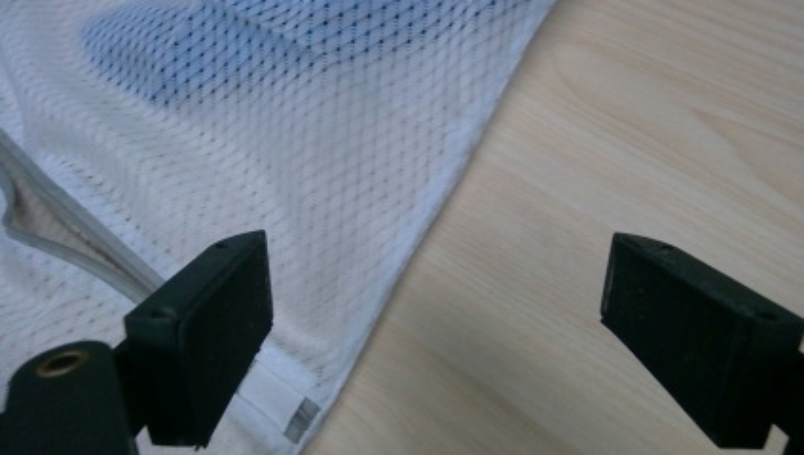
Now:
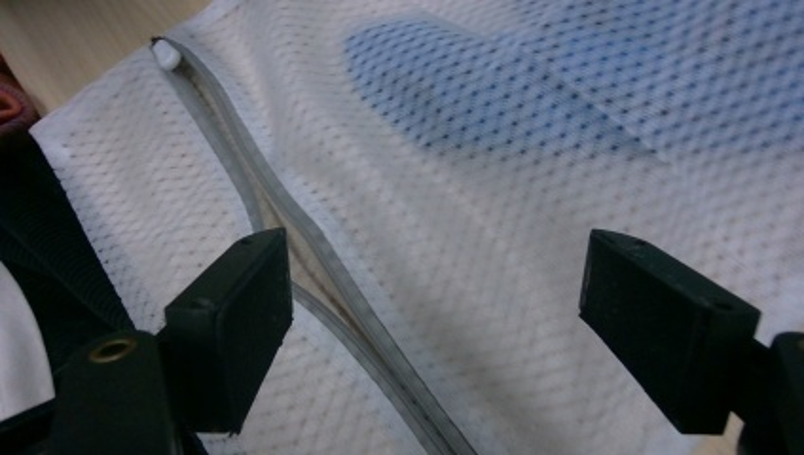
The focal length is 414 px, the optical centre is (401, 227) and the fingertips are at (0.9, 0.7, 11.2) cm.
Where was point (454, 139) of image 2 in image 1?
[170, 86]
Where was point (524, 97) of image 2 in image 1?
[216, 36]
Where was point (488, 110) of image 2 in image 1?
[190, 55]
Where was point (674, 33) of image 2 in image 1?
out of view
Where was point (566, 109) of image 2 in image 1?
[246, 35]
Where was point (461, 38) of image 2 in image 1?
[165, 4]
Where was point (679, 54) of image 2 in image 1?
out of view
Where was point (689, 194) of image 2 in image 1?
[369, 80]
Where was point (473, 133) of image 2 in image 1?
[183, 77]
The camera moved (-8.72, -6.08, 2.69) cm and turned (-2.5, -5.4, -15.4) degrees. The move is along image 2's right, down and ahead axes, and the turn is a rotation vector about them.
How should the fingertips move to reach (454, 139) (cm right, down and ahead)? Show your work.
Same point in image 1: (170, 86)
Lens distortion: small
Corrected for the turn = (170, 86) rotated by (2.5, 5.4, 15.4) degrees = (261, 22)
Disparity in x = 261 - 454 = -193 px
Pixels from centre = 261 - 401 = -140 px
Depth = (focal length * move right - pixels from centre * move ahead) / disparity = (414 * (-8.72) - (-140) * 2.69) / (-193) = (-3610.08 - (-376.6)) / (-193) = -3233.48 / (-193) = 16.8 cm
Right of the camera = (x - centre x) * depth / focal length = (454 - 401) * 16.8 / 414 = 2.2 cm
Down from the camera = (y - centre y) * depth / focal length = (139 - 227) * 16.8 / 414 = -3.6 cm
Offset = (right, down, depth) - fingertips = (2.2, -3.6, 16.8) - (0.9, 0.7, 11.2) = (1.3, -4.3, 5.6) cm
Between the fingers? no
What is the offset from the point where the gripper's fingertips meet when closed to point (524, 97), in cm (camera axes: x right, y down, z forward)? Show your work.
Same point in image 1: (216, 36)
Lens distortion: small
Corrected for the turn = (216, 36) rotated by (2.5, 5.4, 15.4) degrees = (315, -17)
Disparity in x = 315 - 524 = -209 px
Pixels from centre = 315 - 401 = -86 px
Depth = (focal length * move right - pixels from centre * move ahead) / disparity = (414 * (-8.72) - (-86) * 2.69) / (-209) = (-3610.08 - (-231.34)) / (-209) = -3378.74 / (-209) = 16.2 cm
Right of the camera = (x - centre x) * depth / focal length = (524 - 401) * 16.2 / 414 = 4.8 cm
Down from the camera = (y - centre y) * depth / focal length = (97 - 227) * 16.2 / 414 = -5.1 cm
Offset = (right, down, depth) - fingertips = (4.8, -5.1, 16.2) - (0.9, 0.7, 11.2) = (3.9, -5.8, 5.0) cm
Between the fingers? no
